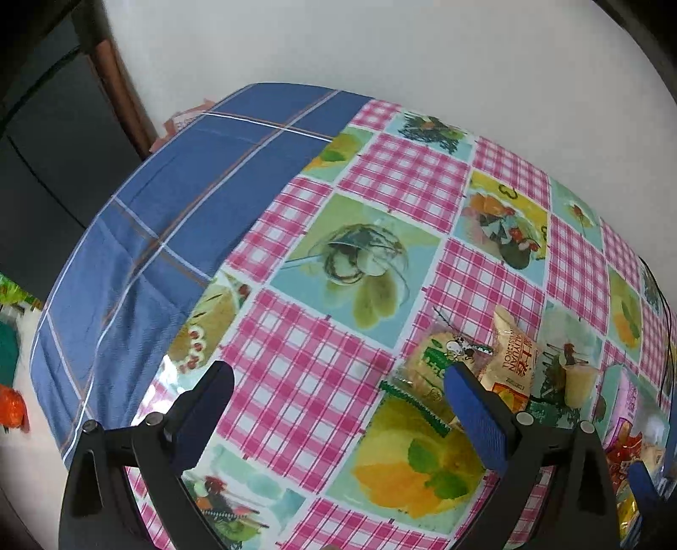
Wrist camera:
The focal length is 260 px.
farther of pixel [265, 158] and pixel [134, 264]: pixel [265, 158]
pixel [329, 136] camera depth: 288 mm
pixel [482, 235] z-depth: 223 mm
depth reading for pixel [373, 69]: 290 mm
